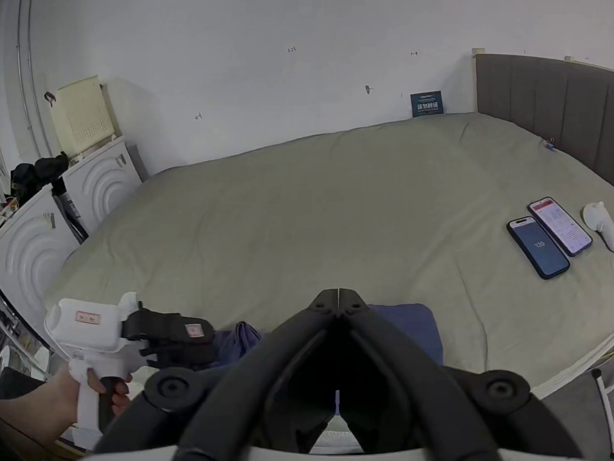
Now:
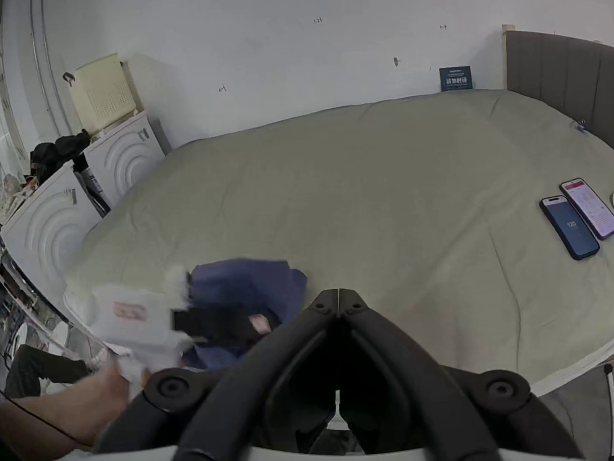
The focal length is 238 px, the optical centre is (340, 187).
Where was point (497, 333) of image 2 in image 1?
[463, 357]
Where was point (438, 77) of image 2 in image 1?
[409, 103]
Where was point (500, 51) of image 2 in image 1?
[470, 75]
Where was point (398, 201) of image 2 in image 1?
[366, 232]
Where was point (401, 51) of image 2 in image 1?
[373, 78]
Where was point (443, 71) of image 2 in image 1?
[414, 97]
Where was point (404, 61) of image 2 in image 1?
[376, 88]
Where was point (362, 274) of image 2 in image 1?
hidden
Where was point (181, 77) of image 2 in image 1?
[159, 103]
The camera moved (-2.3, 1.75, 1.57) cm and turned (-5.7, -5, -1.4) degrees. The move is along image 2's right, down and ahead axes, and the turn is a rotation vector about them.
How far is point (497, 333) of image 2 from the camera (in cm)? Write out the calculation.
Same point in image 1: (463, 357)
Lens distortion: too large to triangulate
Depth by eye: about 22.2 cm
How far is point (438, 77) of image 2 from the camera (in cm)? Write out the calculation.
Same point in image 1: (409, 103)
Lens distortion: too large to triangulate
Depth by eye: about 108.6 cm
